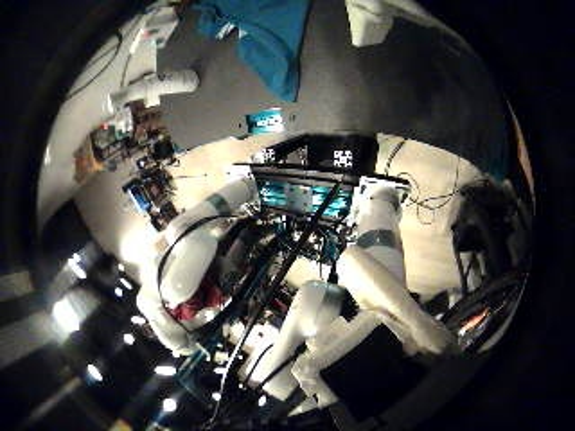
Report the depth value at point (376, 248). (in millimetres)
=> Roughly 186 mm.
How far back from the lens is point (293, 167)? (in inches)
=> That's 14.9 in.
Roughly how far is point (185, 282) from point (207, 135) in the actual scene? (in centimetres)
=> The distance is about 41.1 cm.
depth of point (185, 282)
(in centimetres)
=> Roughly 23.3 cm from the viewpoint.
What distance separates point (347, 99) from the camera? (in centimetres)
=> I'd say 16.0 cm.
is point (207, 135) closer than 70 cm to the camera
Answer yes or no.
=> Yes.
